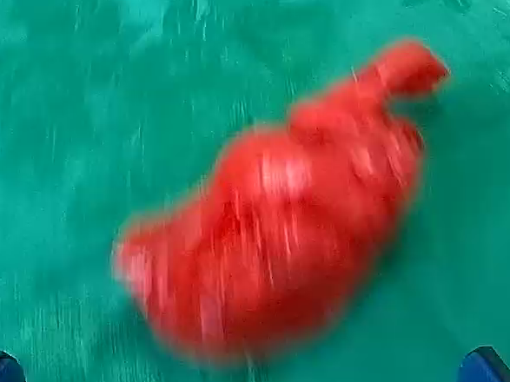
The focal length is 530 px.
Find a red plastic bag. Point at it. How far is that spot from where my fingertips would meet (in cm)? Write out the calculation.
Where the fingertips would meet: pixel (239, 351), depth ~ 13.1 cm
Red plastic bag: pixel (264, 255), depth ~ 12.2 cm
Forward = object depth - fingertip depth = 12.2 - 13.1 = -0.9 cm
Right of the fingertips ~ 0.6 cm
Down from the fingertips ~ -2.5 cm
Straight-line distance = sqrt(forward**2 + right**2 + down**2) = sqrt((-0.9)**2 + 0.6**2 + (-2.5)**2) = 2.7 cm
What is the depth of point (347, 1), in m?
0.223
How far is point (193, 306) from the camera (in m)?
0.121
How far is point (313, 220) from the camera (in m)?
0.126
